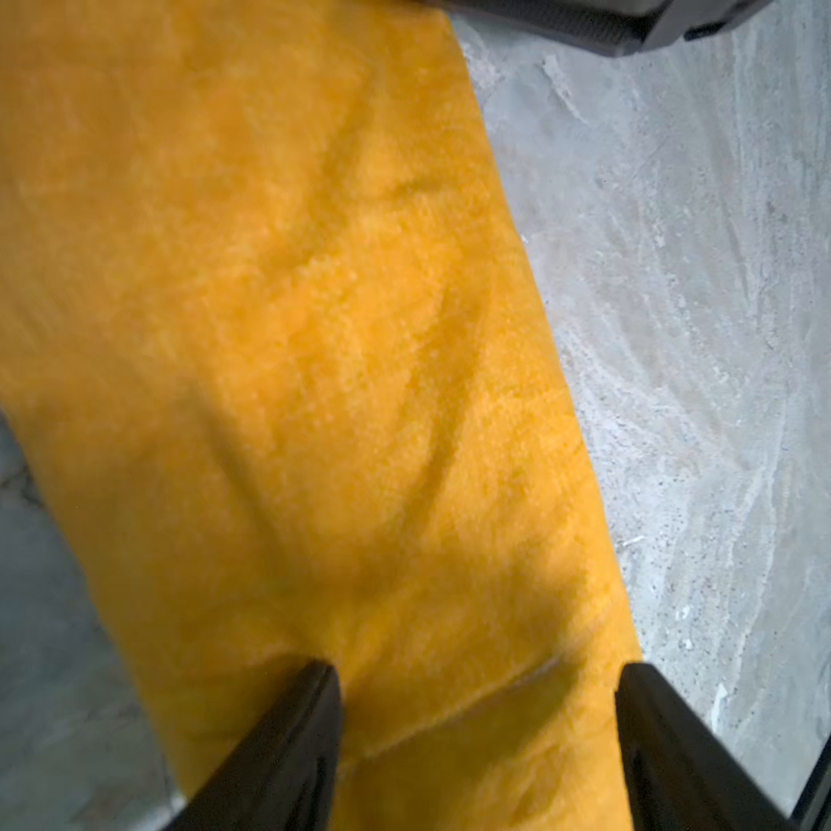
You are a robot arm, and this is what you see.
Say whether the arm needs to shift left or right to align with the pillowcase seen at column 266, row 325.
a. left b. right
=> a
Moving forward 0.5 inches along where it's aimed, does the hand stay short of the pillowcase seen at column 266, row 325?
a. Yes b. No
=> a
